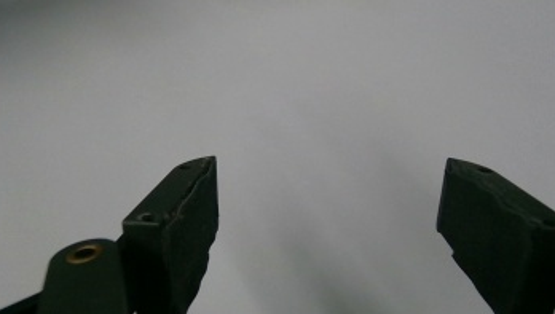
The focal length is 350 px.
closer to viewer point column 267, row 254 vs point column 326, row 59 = Point column 267, row 254
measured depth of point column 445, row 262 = 160mm
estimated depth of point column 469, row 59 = 230mm
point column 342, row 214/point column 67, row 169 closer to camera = Point column 342, row 214
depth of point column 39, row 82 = 267mm
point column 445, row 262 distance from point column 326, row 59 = 154mm
